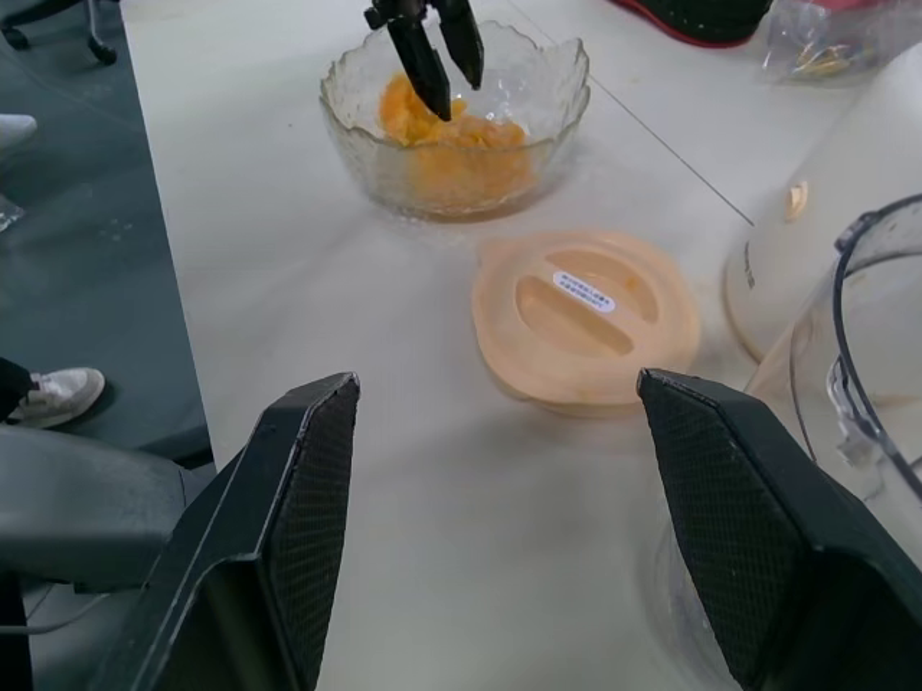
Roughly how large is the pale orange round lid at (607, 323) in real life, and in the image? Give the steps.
True size ≈ 12.3 cm
Opposite edges: (474, 323), (699, 323)
Apparent size = 699 − 474 = 225 px
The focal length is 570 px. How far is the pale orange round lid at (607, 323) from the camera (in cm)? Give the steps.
Distance from the camera = focal length × true size / apparent size = 570 × 12.3 / 225 = 31.2 cm
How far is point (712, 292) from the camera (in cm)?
35.3
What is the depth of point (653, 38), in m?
0.555
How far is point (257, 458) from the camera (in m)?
0.069
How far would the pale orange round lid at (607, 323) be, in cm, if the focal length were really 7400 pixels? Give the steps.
Distance from the camera = focal length × true size / apparent size = 7400 × 12.3 / 225 = 404.5 cm
